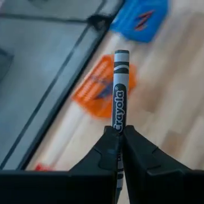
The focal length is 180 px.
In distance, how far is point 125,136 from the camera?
88 mm

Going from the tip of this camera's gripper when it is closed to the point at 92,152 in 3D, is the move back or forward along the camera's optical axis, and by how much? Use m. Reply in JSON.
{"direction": "back", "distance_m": 0.038}

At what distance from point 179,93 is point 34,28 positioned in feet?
10.49

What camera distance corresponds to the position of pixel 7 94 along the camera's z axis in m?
2.59

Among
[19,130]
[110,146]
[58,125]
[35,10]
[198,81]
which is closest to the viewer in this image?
[110,146]

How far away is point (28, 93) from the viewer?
2339 millimetres

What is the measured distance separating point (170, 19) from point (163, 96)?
9.24 inches

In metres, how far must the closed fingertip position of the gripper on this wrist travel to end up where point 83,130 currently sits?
0.40

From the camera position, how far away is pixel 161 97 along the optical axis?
0.42 m

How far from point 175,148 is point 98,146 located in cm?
32.9

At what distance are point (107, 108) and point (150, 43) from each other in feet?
0.73

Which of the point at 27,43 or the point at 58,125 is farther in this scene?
the point at 27,43

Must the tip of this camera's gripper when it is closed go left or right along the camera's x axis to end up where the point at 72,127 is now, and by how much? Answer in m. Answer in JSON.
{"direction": "left", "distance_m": 0.094}

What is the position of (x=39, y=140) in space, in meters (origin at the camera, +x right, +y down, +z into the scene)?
(-0.189, 0.118, 0.559)

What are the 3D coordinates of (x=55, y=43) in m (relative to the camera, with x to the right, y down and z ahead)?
(-0.635, -0.789, 2.499)

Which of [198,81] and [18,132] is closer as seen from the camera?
[198,81]

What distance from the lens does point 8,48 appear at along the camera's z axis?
10.664ft

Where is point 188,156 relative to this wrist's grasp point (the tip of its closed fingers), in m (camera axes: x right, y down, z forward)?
(0.152, 0.083, 0.233)

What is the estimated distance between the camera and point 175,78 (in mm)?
422

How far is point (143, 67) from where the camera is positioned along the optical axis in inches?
19.06

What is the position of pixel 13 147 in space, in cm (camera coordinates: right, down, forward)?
(-98.8, 50.9, 203.7)

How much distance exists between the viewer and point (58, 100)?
1.895 feet

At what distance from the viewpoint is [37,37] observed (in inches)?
112.06

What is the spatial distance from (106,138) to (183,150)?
317 mm

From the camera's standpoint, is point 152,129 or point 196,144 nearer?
point 196,144

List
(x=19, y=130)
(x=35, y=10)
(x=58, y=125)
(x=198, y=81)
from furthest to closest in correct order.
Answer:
1. (x=35, y=10)
2. (x=19, y=130)
3. (x=58, y=125)
4. (x=198, y=81)

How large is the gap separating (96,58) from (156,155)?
1.803 ft
